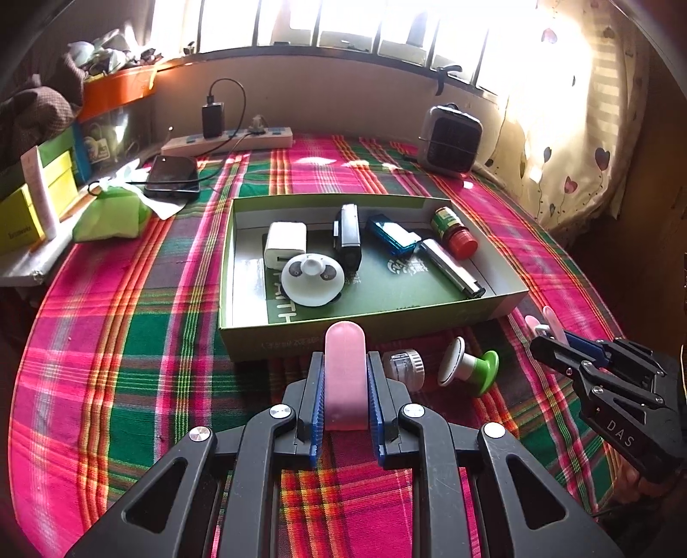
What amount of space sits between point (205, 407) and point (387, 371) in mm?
110

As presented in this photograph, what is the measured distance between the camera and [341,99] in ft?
1.640

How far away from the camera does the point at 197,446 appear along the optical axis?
5.8cm

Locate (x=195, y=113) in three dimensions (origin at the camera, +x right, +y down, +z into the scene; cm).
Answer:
(-35.1, -42.6, 45.0)

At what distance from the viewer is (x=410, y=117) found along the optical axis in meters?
0.544

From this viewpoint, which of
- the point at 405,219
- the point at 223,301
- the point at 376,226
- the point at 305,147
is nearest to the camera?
the point at 223,301

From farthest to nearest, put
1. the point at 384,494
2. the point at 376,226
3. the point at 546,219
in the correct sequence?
1. the point at 546,219
2. the point at 376,226
3. the point at 384,494

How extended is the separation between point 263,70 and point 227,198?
415 millimetres

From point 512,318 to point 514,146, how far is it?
2.029ft

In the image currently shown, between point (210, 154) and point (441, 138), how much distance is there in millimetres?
420

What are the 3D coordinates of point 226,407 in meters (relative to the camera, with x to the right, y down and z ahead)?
(-0.068, 0.068, 0.134)

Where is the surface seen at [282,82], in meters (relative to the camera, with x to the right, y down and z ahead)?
(-0.135, -0.475, 0.449)

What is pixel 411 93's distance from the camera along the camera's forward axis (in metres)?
0.498

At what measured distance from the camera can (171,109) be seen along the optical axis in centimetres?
42.4

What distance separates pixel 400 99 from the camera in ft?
1.667

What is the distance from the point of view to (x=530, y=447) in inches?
5.15

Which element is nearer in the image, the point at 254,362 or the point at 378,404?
the point at 378,404

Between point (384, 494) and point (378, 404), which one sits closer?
point (378, 404)

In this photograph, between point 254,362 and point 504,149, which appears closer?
point 254,362

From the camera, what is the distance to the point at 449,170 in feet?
1.452

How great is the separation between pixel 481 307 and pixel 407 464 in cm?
15.0

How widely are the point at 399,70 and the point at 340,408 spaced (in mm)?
686

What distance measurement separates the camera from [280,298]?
0.627 feet
